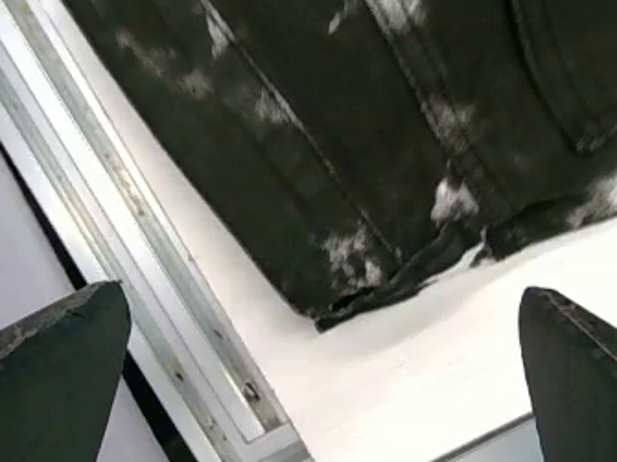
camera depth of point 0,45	30.0 centimetres
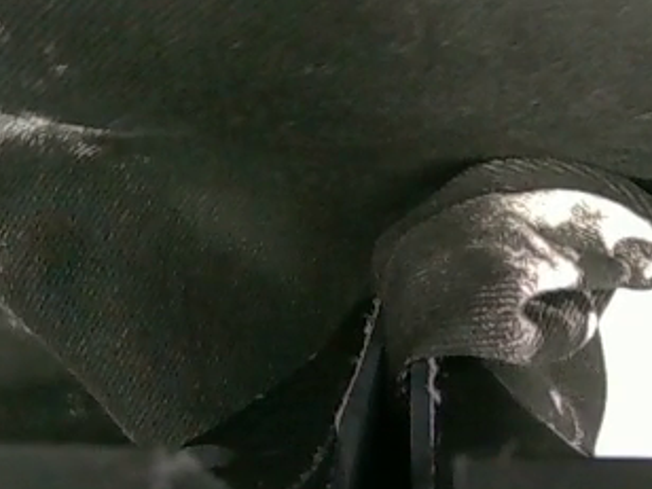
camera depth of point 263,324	16.6 centimetres
